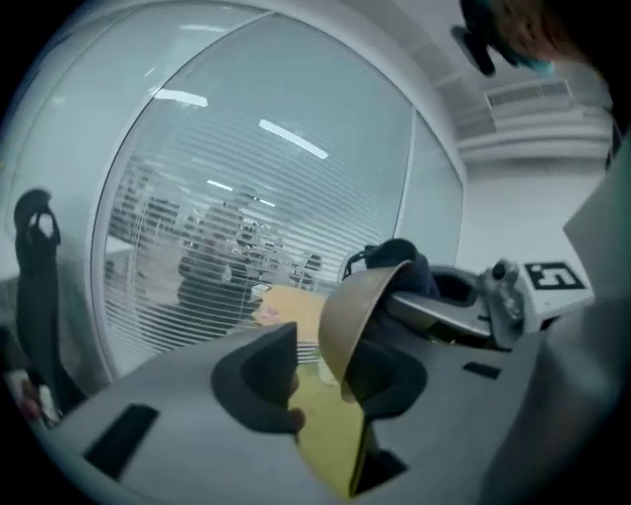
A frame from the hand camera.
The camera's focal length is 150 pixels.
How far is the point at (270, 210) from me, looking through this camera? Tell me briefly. The point at (270, 210) is at a depth of 0.405 meters.
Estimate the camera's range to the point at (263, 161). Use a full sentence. The distance between the camera and the point at (263, 161) comes out to 0.374 meters.
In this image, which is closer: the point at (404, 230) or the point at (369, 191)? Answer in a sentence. Between the point at (404, 230) and the point at (369, 191), the one that comes first in depth is the point at (369, 191).
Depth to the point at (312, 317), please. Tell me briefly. The depth at the point at (312, 317) is 0.509 meters.
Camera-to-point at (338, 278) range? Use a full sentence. The distance between the camera and the point at (338, 278) comes out to 0.535 meters.
